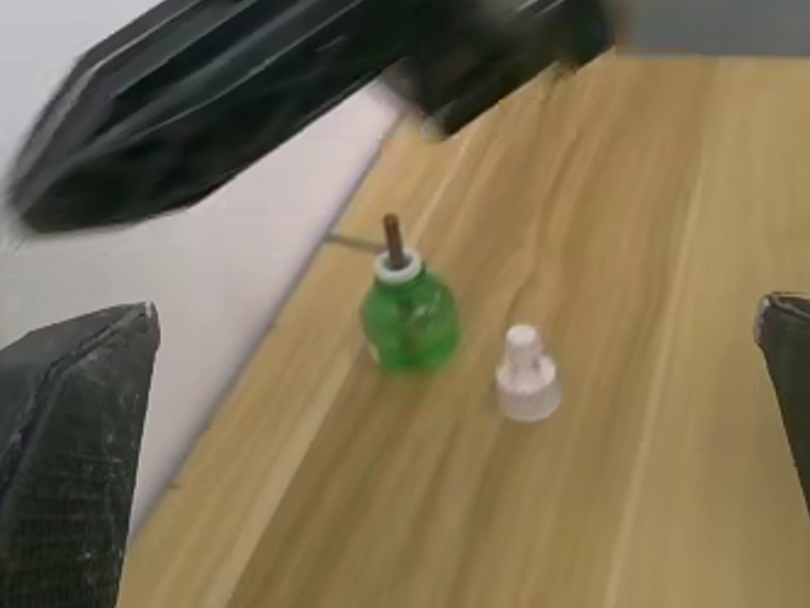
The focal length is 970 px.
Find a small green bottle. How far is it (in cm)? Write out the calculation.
Position in the image: (412, 310)
Opposite edges: (368, 293), (451, 293)
Apparent span = 451 - 368 = 83 px
True span ≈ 3.9 cm
Depth = focal length * true span / apparent span = 970 * 3.9 / 83 = 45.6 cm
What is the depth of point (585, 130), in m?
0.597
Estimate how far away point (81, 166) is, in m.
0.155
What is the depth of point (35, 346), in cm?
8.5
